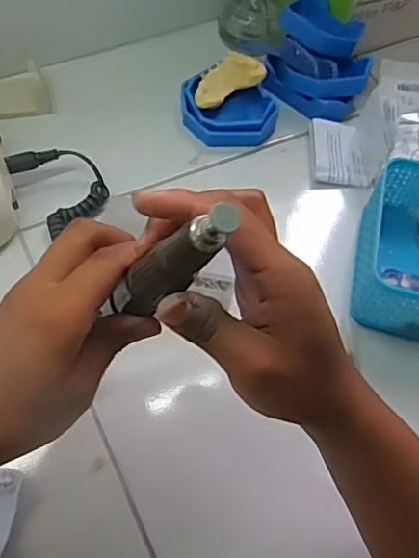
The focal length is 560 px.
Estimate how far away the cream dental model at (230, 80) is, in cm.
54.4
